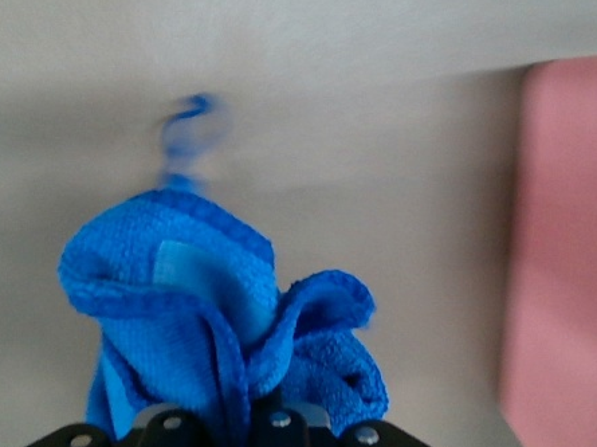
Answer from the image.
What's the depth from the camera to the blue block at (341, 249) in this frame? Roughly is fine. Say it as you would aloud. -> Blue block not visible.
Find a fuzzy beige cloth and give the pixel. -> No fuzzy beige cloth in this image.
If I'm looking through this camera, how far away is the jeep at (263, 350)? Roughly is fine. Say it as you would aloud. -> Not visible.
